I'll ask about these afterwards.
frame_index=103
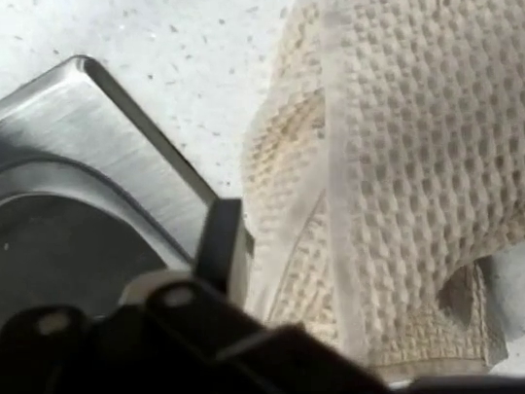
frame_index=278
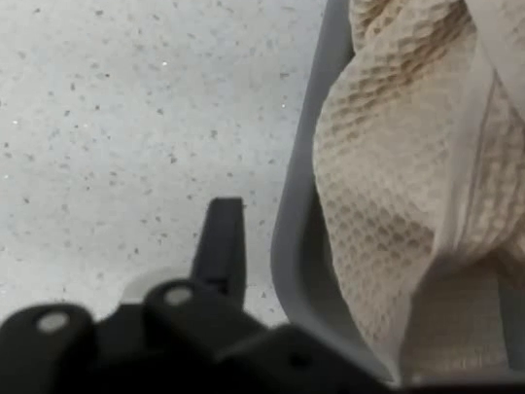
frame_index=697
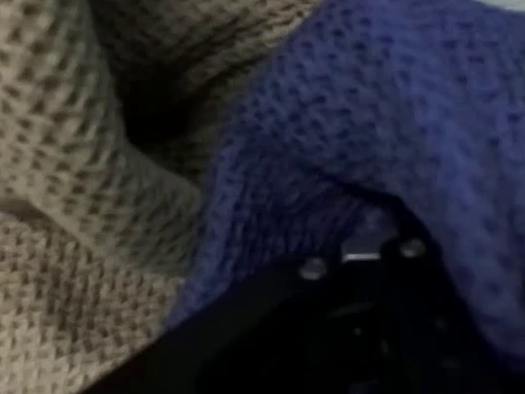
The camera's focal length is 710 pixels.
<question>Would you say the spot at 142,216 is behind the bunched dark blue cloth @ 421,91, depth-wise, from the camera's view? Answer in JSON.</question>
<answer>{"result": true}</answer>
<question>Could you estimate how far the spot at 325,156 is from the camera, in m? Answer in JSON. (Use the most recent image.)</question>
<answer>{"result_m": 0.144}</answer>
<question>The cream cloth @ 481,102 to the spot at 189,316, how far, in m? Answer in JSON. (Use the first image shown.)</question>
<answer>{"result_m": 0.111}</answer>
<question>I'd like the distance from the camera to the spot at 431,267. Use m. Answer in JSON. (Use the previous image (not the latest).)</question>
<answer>{"result_m": 0.175}</answer>
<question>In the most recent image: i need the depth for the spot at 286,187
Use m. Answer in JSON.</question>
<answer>{"result_m": 0.153}</answer>
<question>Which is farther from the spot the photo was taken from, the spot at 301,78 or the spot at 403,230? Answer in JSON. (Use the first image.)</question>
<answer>{"result": "spot at 301,78"}</answer>
